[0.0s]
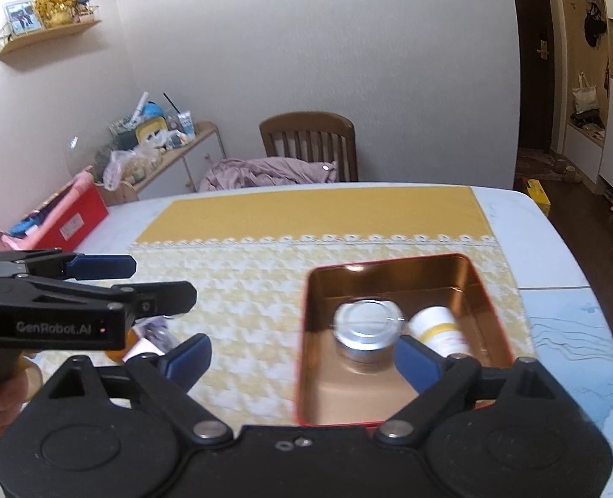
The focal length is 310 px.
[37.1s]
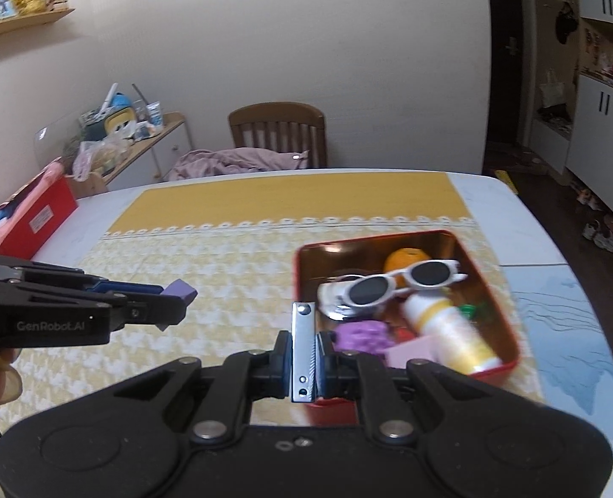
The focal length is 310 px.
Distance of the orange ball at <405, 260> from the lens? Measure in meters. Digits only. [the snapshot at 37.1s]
0.312

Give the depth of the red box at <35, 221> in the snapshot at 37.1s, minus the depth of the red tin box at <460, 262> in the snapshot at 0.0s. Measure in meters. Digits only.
0.246

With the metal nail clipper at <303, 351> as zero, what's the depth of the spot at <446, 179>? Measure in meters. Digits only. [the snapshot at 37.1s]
0.447

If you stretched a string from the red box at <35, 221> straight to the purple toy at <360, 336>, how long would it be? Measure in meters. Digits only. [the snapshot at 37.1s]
0.797

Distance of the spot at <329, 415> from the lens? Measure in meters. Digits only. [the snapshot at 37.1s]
0.213

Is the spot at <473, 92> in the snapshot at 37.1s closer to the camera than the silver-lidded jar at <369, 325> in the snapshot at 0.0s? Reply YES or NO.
NO.

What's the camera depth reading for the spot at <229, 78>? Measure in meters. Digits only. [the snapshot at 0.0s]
1.159

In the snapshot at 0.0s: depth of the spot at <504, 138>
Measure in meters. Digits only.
1.068

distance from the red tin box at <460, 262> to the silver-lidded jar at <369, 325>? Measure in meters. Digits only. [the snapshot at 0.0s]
0.126

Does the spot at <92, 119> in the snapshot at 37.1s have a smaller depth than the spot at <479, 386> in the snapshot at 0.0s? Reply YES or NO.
NO.

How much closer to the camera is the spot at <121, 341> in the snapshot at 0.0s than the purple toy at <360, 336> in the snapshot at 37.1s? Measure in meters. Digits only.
0.139

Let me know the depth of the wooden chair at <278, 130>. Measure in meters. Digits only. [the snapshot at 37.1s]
1.210

